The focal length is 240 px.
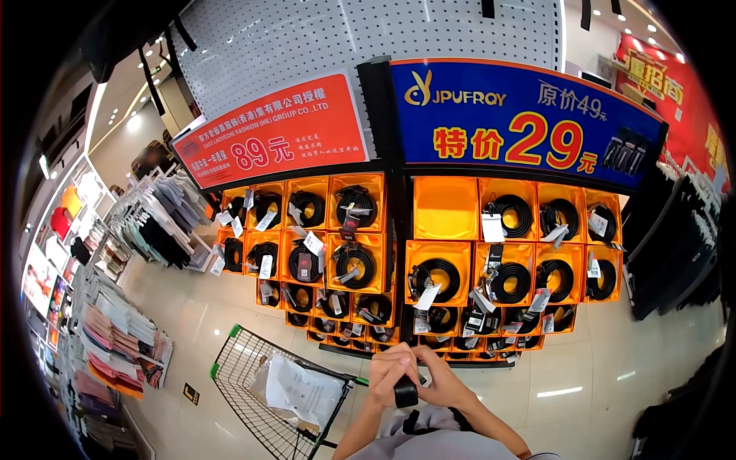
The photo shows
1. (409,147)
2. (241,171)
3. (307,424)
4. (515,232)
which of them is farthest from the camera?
(307,424)

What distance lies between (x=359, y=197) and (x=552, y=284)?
0.55m

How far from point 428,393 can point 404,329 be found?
940mm

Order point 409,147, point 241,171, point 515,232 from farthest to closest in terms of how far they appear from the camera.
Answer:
1. point 241,171
2. point 515,232
3. point 409,147

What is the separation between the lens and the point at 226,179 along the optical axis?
576 millimetres

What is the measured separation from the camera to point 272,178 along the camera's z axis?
0.58 m

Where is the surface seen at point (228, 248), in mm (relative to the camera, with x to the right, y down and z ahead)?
(-529, 11, 699)

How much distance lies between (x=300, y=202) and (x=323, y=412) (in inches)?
38.19

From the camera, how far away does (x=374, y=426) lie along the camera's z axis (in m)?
0.33

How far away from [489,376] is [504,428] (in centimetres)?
126.5

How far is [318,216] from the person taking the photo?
61.0 centimetres

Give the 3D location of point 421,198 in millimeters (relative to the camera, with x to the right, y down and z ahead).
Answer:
(100, -112, 551)

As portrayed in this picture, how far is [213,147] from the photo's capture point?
1.585 feet

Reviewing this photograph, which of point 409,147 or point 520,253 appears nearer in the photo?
point 409,147

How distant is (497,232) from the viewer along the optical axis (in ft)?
1.52

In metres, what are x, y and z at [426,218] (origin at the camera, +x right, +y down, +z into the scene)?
(0.118, -0.067, 0.578)

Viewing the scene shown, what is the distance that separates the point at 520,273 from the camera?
1.575ft

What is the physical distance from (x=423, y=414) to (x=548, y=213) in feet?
1.99

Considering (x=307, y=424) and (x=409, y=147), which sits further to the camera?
(x=307, y=424)

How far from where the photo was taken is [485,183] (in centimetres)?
49.8

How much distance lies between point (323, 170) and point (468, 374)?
4.953ft

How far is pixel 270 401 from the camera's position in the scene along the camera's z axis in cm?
94.6
